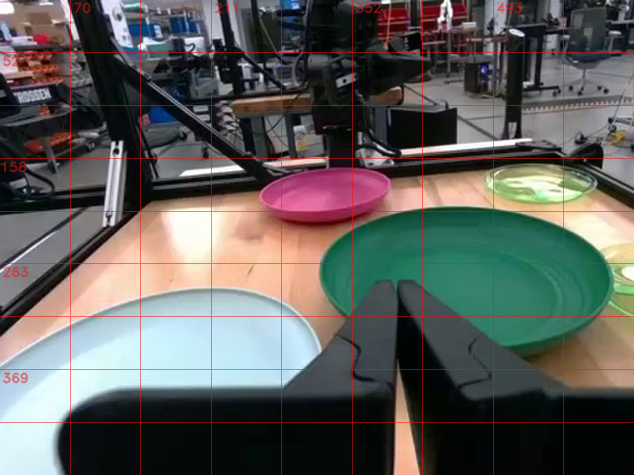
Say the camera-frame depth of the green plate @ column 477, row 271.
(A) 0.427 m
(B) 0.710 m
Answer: A
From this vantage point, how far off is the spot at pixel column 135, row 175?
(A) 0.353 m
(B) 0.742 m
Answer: B
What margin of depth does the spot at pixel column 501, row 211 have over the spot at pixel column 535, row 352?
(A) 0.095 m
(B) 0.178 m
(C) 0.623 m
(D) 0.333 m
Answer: B
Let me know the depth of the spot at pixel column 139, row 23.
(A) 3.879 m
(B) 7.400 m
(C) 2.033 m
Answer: A
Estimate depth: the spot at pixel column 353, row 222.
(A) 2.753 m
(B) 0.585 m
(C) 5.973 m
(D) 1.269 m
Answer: B
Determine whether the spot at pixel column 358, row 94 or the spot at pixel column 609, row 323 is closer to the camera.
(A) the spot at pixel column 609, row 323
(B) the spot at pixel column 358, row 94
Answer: A
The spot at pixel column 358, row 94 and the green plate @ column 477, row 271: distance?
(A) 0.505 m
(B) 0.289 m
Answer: B
